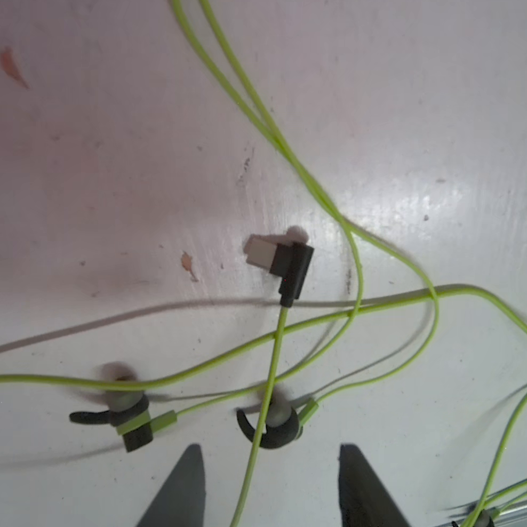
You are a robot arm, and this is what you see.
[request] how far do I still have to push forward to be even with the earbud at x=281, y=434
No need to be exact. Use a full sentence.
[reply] Measured along the approach axis, the fingertips are short of the earbud at x=281, y=434 by 4 cm.
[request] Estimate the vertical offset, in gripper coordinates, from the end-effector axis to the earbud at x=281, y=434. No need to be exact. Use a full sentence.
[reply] The up/down move of the end effector in its own frame that lines it up with the earbud at x=281, y=434 is 4 cm down.
